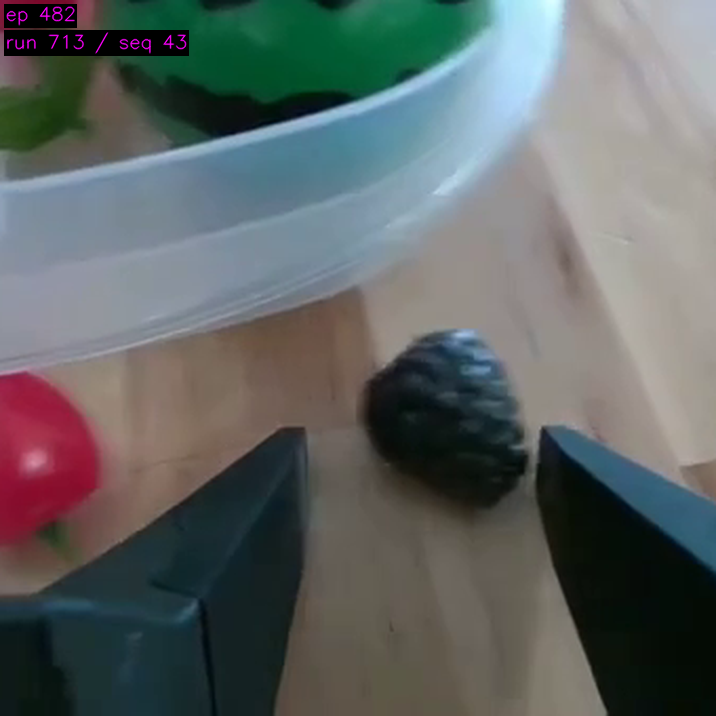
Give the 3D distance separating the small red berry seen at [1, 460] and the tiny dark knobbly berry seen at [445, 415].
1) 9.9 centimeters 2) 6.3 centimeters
2
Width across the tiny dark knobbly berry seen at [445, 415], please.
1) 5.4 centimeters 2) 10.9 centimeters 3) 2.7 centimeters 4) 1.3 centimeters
3
